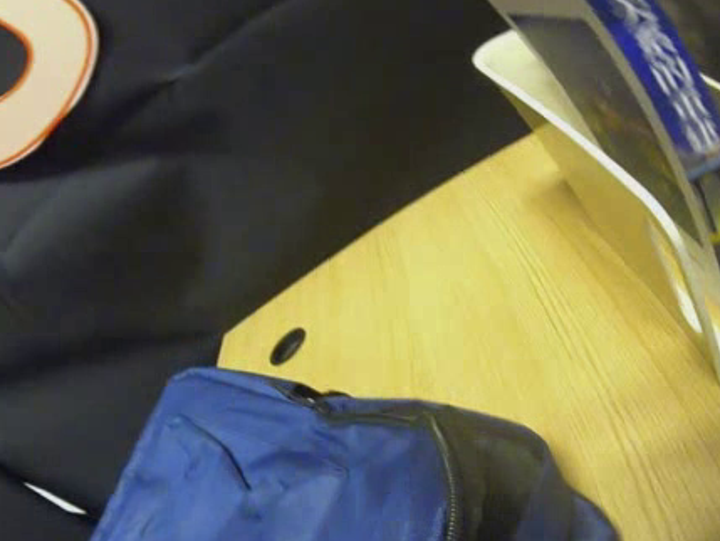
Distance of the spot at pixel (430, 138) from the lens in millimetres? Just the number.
563
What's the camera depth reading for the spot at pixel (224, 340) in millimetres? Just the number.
708
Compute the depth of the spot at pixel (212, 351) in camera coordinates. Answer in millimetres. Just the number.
711
